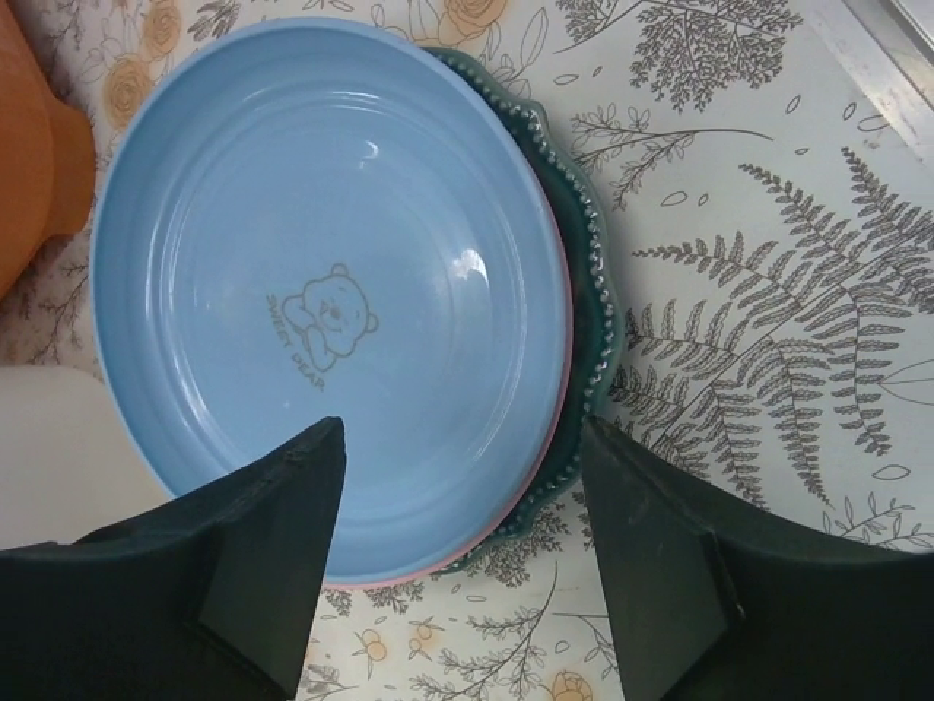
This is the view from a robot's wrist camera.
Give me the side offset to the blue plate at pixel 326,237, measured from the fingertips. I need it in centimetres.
5.3 centimetres left.
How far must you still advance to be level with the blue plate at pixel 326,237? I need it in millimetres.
Around 94 millimetres.
